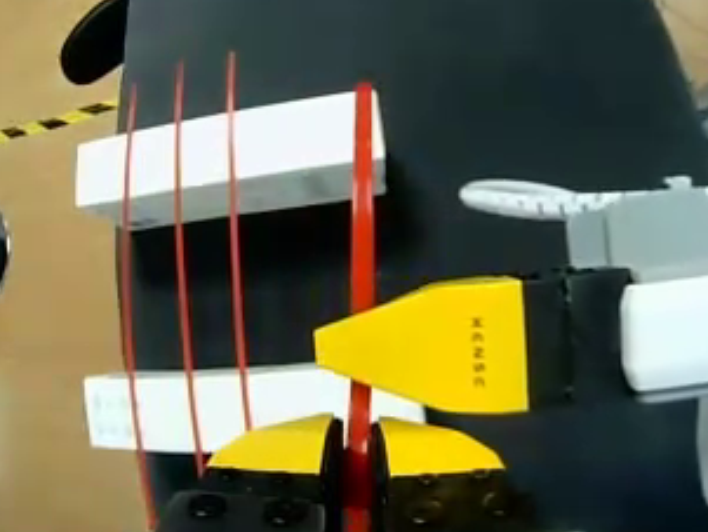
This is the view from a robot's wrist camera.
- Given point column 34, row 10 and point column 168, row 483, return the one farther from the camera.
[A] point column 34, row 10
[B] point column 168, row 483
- A
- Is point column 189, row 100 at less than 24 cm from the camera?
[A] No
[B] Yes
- A
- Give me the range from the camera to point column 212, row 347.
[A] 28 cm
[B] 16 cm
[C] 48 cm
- C
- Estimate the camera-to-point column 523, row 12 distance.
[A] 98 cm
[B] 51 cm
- B
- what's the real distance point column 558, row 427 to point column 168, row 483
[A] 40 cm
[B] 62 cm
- A
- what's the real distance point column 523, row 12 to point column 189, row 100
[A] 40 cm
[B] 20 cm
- A
